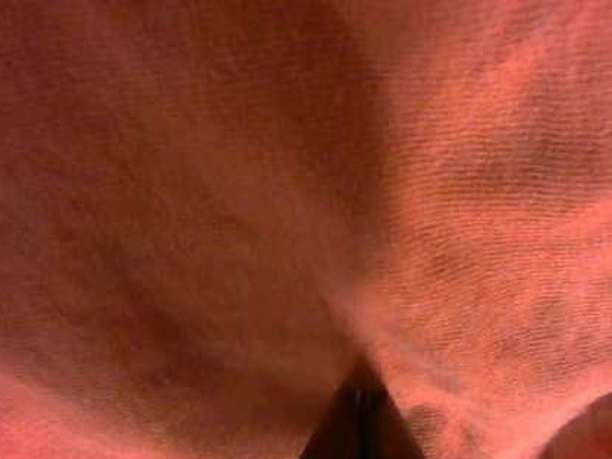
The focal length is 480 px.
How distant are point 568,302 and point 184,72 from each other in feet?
0.220

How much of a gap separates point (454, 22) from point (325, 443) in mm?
59

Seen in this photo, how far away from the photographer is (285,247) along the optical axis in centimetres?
7.6

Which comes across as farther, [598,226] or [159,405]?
[159,405]

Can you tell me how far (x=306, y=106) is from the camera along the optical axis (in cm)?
6.3

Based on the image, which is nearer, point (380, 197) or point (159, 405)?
point (380, 197)

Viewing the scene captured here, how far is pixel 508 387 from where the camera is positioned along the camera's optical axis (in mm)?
79

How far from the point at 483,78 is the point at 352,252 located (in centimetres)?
3.1

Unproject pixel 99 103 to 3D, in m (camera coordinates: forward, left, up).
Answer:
(0.067, 0.027, 0.017)

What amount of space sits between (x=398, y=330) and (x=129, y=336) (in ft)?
0.149

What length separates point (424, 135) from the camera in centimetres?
6.2

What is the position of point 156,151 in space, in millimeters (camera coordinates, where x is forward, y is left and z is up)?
(70, 21, 11)

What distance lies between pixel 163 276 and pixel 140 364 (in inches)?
0.74

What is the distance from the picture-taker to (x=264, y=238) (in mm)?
76

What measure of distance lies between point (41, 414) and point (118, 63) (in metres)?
0.067

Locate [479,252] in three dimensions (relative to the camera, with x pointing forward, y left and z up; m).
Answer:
(0.069, -0.026, -0.004)

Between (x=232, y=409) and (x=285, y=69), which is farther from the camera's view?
(x=232, y=409)

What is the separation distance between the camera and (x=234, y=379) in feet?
0.290

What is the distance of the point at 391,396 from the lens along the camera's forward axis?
0.085 meters

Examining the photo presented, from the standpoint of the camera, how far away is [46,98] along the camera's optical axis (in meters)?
0.067

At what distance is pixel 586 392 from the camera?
0.081 meters
